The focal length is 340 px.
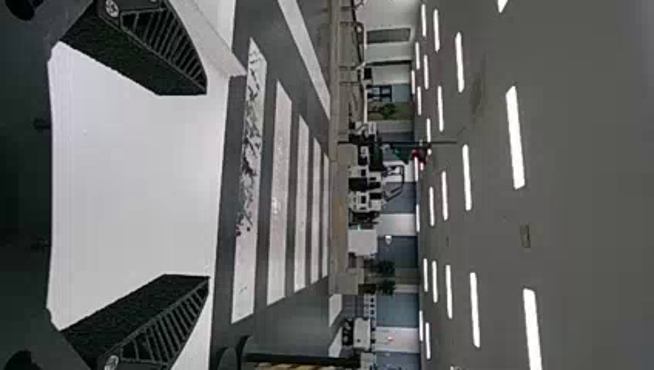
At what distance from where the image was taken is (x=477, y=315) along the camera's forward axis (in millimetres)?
5784

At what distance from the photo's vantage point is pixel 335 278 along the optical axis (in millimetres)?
6563

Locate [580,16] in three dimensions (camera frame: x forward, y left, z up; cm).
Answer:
(274.0, -204.8, 138.3)

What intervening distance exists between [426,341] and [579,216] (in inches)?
417.62

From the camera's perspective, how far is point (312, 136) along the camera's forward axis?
16.954ft

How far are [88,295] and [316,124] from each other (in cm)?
530.5

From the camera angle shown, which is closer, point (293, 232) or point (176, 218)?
point (176, 218)

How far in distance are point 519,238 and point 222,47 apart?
14.145 ft

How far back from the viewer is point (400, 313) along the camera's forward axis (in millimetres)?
14366

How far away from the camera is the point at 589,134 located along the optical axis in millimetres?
2632

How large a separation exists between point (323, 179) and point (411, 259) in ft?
32.83

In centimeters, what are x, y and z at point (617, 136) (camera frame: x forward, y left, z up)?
(232.8, -200.1, 33.1)

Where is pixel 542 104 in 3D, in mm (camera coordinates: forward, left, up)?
(3421, -2159, 819)

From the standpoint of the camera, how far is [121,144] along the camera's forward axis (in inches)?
16.42

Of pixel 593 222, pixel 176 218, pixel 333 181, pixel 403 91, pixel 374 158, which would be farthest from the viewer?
pixel 403 91

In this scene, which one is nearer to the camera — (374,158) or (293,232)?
(293,232)

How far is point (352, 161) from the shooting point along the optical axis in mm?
7015

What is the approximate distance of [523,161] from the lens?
3.88 m

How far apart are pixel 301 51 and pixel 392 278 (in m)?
11.94

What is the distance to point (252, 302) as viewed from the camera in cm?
274.4

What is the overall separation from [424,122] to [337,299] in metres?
7.07

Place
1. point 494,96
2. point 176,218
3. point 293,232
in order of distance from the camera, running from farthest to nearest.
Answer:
point 494,96 → point 293,232 → point 176,218

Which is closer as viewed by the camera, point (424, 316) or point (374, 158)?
point (374, 158)
